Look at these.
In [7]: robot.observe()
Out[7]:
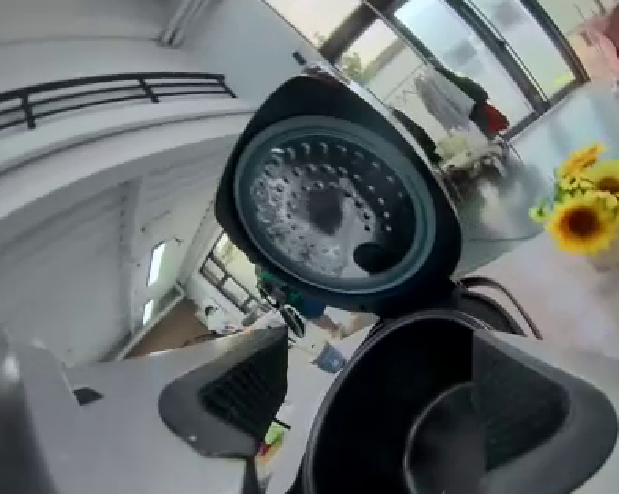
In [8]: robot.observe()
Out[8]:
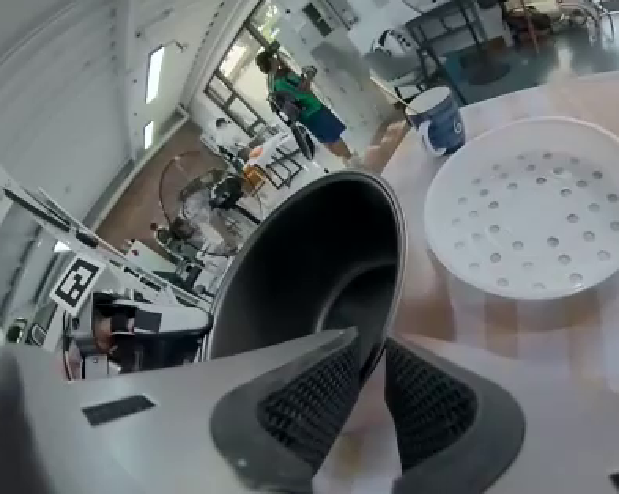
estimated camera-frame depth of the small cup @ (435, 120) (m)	0.3
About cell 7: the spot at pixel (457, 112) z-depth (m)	1.9
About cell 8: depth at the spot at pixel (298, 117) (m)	2.3
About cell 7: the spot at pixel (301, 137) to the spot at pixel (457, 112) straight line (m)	2.6
